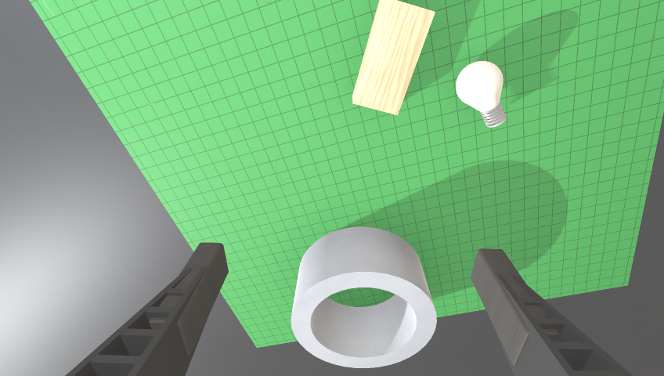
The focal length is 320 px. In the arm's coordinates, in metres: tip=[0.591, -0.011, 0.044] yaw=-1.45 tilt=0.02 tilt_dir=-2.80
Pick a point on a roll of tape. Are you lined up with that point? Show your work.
Roll of tape: pixel (366, 325)
Spot straight below the gripper: (345, 151)
Gap right in the picture ≈ 0.022 m
Gap up in the picture ≈ -0.151 m
Picture right, in the arm's axes = (cos(yaw), sin(yaw)) = (cos(-1.45), sin(-1.45)) = (0.121, -0.993)
Picture up, in the arm's axes = (-sin(yaw), cos(yaw)) = (0.993, 0.121)
Move = gap right * picture right + gap up * picture up = 0.022 * (0.121, -0.993) + (-0.151) * (0.993, 0.121) = (-0.147, -0.040) m
Goal = tip + move = (0.591, -0.011) + (-0.147, -0.040) = (0.444, -0.051) m
Length of the move = sqrt((-0.147)^2 + (-0.040)^2) = 0.152 m
Lined up (within 0.02 m)? 0.152 >= 0.02, so no
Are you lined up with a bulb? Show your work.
Bulb: pixel (482, 91)
Spot straight below the gripper: (345, 151)
Gap right in the picture ≈ 0.072 m
Gap up in the picture ≈ 0.046 m
Picture right, in the arm's axes = (cos(yaw), sin(yaw)) = (cos(-1.45), sin(-1.45)) = (0.121, -0.993)
Picture up, in the arm's axes = (-sin(yaw), cos(yaw)) = (0.993, 0.121)
Move = gap right * picture right + gap up * picture up = 0.072 * (0.121, -0.993) + 0.046 * (0.993, 0.121) = (0.054, -0.066) m
Goal = tip + move = (0.591, -0.011) + (0.054, -0.066) = (0.645, -0.077) m
Length of the move = sqrt(0.054^2 + (-0.066)^2) = 0.085 m
Lined up (within 0.02 m)? 0.085 >= 0.02, so no
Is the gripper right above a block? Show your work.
Block: pixel (391, 55)
Spot straight below the gripper: (345, 151)
Gap right in the picture ≈ 0.023 m
Gap up in the picture ≈ 0.063 m
Picture right, in the arm's axes = (cos(yaw), sin(yaw)) = (cos(-1.45), sin(-1.45)) = (0.121, -0.993)
Picture up, in the arm's axes = (-sin(yaw), cos(yaw)) = (0.993, 0.121)
Move = gap right * picture right + gap up * picture up = 0.023 * (0.121, -0.993) + 0.063 * (0.993, 0.121) = (0.065, -0.015) m
Goal = tip + move = (0.591, -0.011) + (0.065, -0.015) = (0.656, -0.026) m
Length of the move = sqrt(0.065^2 + (-0.015)^2) = 0.067 m
Lined up (within 0.02 m)? 0.067 >= 0.02, so no
